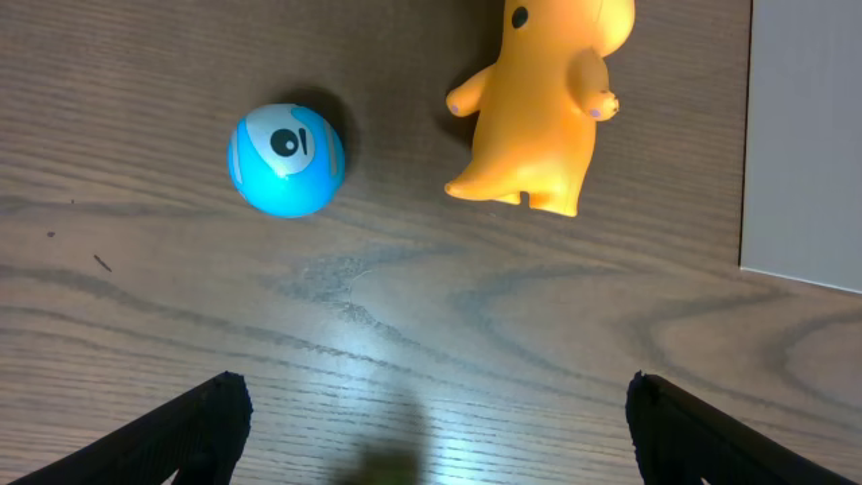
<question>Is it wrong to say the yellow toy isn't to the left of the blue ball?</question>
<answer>no</answer>
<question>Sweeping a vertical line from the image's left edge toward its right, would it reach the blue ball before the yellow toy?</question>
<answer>yes</answer>
